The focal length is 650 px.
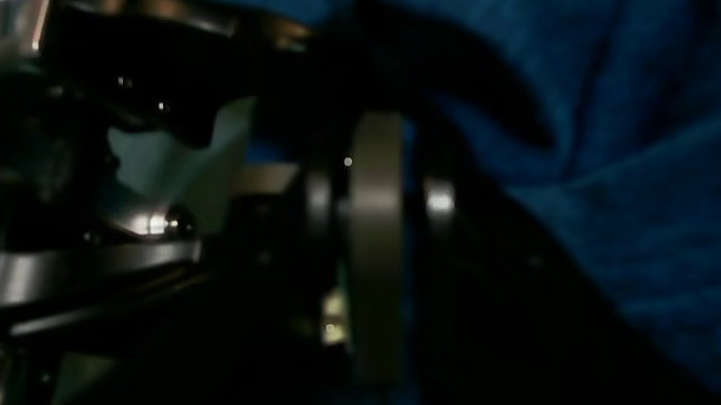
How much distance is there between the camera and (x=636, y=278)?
0.375ft

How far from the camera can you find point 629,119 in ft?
0.40

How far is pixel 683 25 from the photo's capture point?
0.399 feet

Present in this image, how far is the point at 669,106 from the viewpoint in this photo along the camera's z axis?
0.12m

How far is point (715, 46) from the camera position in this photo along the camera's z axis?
11.7 centimetres

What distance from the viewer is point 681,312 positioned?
113 millimetres

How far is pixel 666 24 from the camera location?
0.12 m
